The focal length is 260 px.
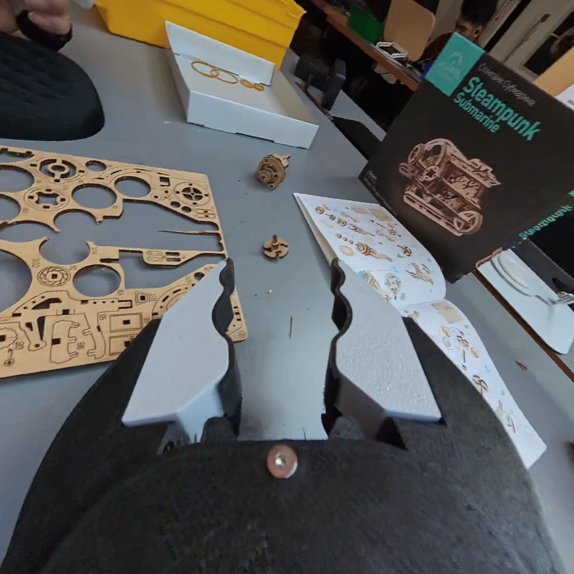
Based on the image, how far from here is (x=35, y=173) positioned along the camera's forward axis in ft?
0.56

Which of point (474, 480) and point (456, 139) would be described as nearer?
point (474, 480)

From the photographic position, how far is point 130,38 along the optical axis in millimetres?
340

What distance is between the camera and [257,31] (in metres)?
0.39

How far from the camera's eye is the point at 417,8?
4.827 ft

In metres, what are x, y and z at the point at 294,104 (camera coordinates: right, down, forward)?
(0.011, -0.279, 0.386)

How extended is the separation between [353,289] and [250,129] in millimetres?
294

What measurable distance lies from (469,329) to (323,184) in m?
0.23

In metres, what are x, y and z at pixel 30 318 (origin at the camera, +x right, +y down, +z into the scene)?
(-0.123, 0.015, 0.123)

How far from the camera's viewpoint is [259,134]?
323 mm

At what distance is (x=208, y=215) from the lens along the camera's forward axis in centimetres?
21.4

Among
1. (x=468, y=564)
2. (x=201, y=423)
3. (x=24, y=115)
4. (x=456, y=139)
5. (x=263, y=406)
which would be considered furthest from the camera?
(x=456, y=139)

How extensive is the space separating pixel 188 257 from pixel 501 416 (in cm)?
29.4

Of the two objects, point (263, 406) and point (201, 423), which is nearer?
point (201, 423)

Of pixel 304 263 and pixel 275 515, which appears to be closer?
pixel 275 515

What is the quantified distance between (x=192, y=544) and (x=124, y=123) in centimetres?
31.3

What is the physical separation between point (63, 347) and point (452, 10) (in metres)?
5.58

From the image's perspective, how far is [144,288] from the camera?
156 mm

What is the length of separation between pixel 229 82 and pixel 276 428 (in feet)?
1.53

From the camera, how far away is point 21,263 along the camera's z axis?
0.14 metres

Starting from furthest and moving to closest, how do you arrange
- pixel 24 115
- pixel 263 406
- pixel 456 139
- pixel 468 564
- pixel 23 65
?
pixel 456 139, pixel 23 65, pixel 24 115, pixel 263 406, pixel 468 564

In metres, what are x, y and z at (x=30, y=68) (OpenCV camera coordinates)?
(-0.208, -0.178, 0.204)

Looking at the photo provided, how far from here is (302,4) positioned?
1.84 m
